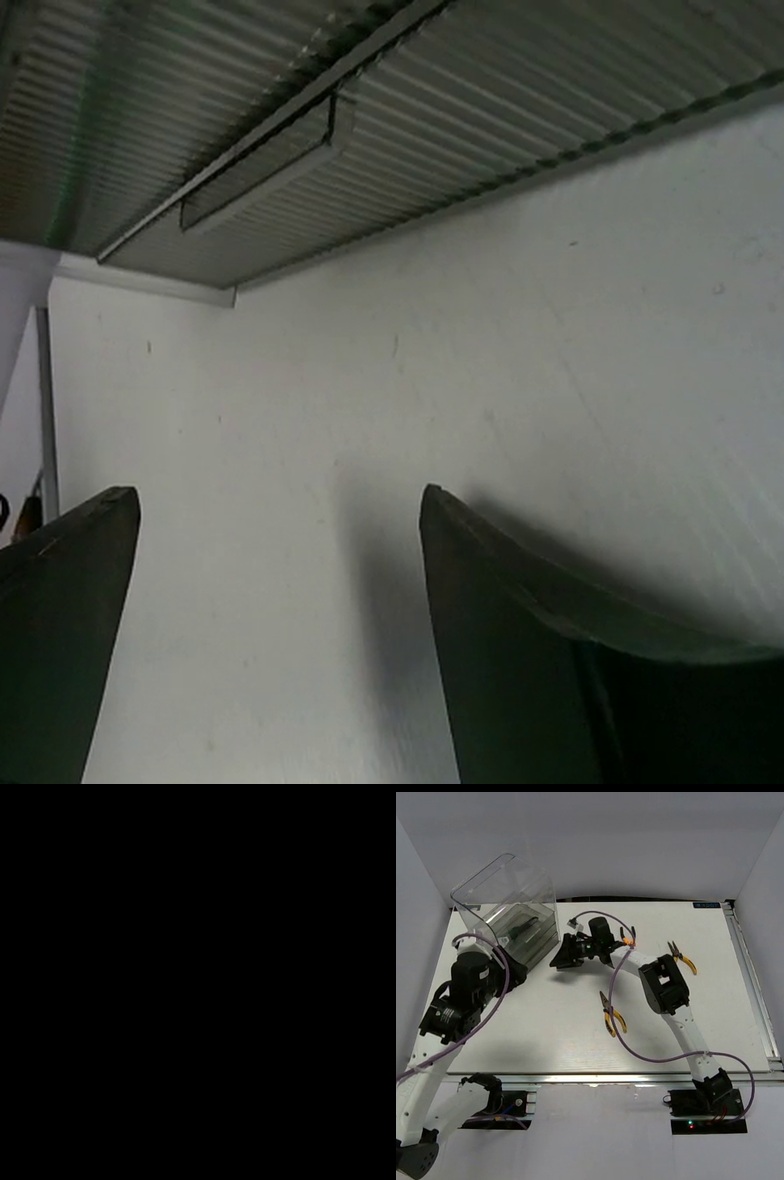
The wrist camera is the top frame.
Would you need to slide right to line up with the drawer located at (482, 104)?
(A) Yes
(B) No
A
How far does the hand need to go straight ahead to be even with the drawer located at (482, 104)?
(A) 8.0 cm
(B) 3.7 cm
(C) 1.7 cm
B
